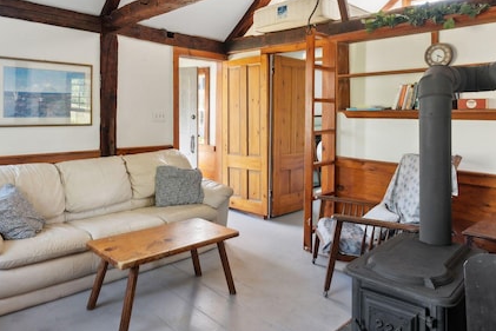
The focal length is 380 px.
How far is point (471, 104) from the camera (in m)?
3.19
